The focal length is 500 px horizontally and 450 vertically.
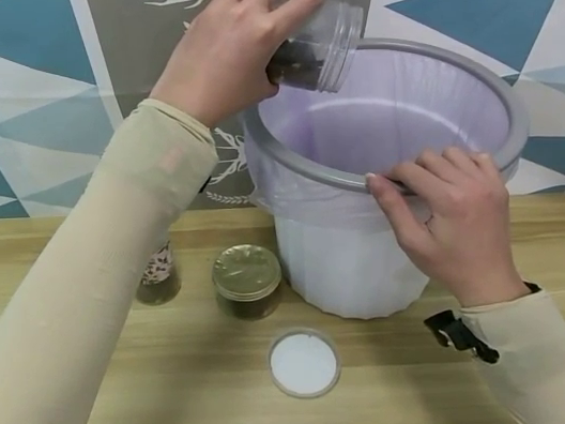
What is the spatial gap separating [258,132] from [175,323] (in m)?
0.306

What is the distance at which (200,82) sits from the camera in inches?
12.97

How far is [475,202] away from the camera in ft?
1.186

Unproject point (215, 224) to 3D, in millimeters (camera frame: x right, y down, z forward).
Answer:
(-100, 19, 740)

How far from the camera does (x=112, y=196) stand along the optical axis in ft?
1.004

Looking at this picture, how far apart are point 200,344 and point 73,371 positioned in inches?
12.74

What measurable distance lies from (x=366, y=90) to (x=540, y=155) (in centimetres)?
35.8

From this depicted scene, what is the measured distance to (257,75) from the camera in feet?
1.161

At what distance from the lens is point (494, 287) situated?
0.375 metres

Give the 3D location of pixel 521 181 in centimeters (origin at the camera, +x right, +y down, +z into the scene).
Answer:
(36.1, -5.4, 78.1)

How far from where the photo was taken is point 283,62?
377 millimetres

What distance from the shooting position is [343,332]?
62.7 centimetres

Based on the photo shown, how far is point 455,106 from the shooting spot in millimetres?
546

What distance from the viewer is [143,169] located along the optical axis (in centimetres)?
30.8

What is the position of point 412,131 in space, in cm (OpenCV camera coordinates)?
(15.5, -10.8, 59.9)

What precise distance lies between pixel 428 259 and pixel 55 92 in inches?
17.52
